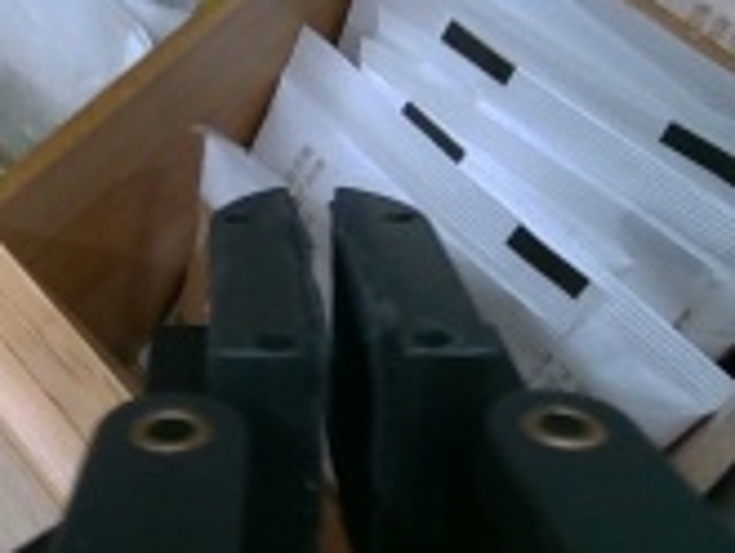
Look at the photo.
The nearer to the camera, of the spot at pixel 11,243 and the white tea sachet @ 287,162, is the spot at pixel 11,243.
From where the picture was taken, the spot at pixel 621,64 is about 11.0 cm away.
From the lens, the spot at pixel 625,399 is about 10.6 cm away.
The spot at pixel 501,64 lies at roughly 11.5 cm from the camera.
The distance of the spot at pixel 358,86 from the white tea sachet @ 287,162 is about 1.5 cm.
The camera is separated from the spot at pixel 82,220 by 11.6 cm.
